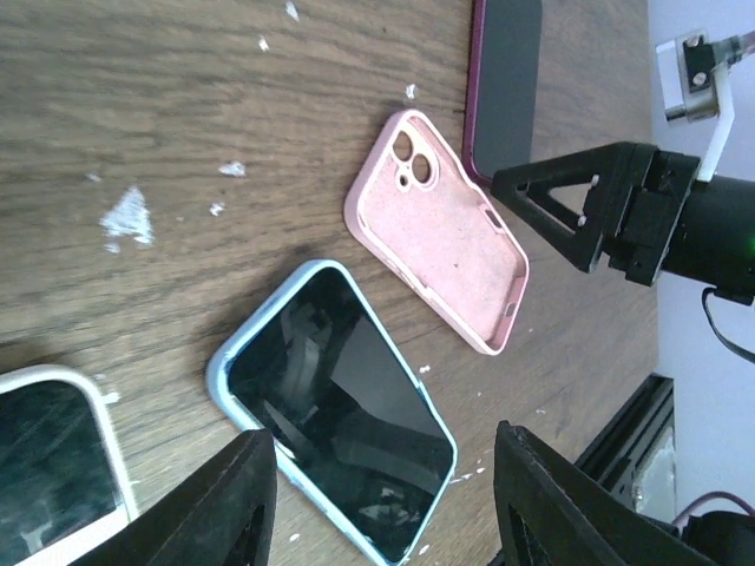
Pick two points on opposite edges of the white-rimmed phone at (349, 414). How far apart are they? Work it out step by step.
Actual span: about 7.7 cm
Edges: (287, 475), (404, 362)
Span in pixels = sqrt((404 - 287)^2 + (475 - 362)^2) = 163 px
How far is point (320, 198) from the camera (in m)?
0.21
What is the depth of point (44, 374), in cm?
12.4
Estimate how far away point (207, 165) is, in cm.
16.8
